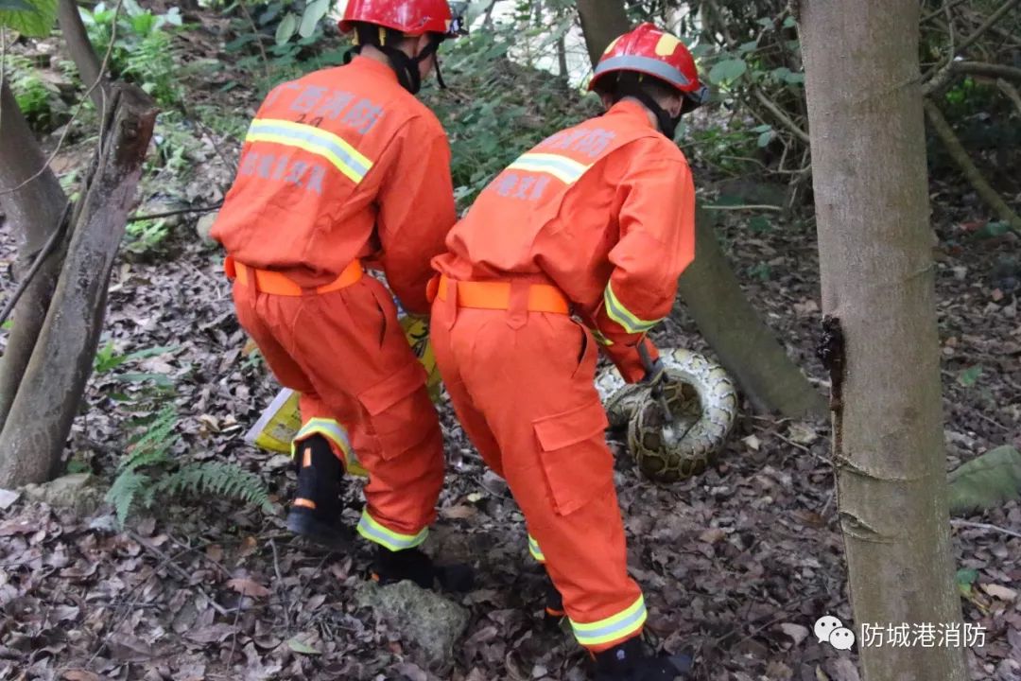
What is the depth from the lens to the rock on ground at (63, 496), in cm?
346.7
